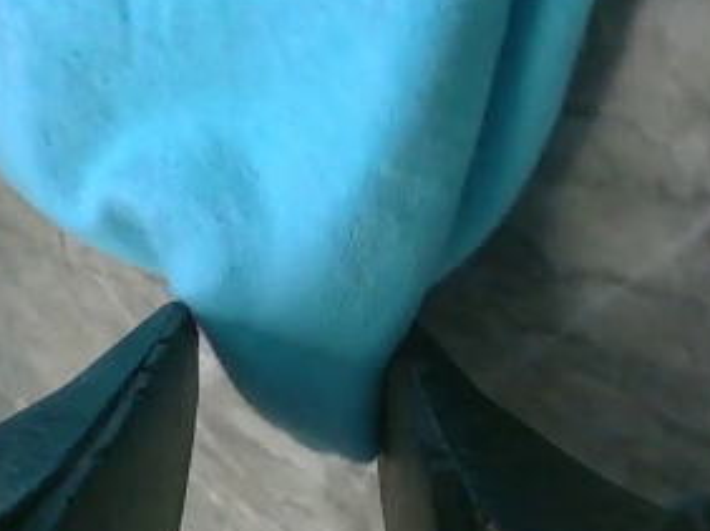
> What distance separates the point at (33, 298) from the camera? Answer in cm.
Around 24.6 cm.
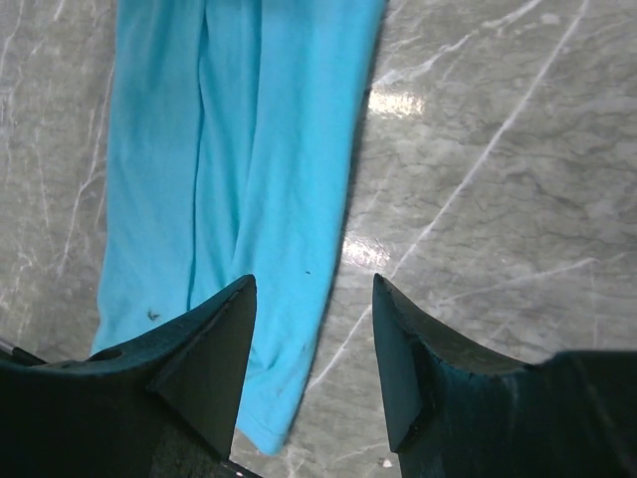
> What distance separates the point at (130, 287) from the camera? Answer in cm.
Around 35.8 cm.
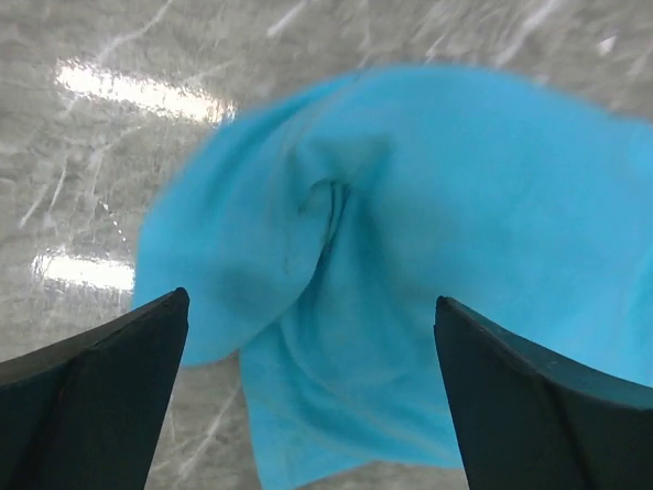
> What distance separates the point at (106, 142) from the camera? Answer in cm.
Around 20.4 cm.
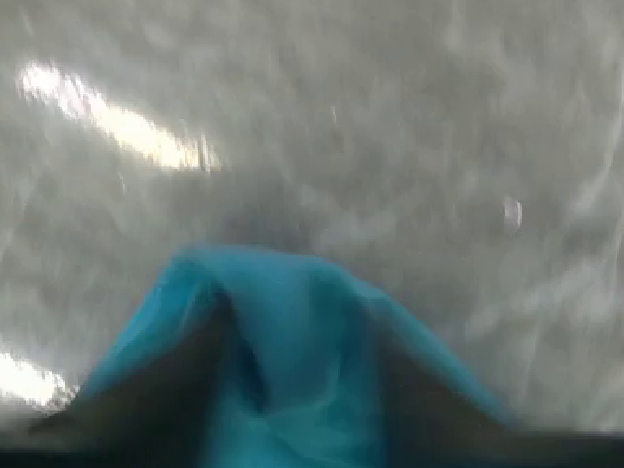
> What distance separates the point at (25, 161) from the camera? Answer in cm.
Around 18.2 cm.
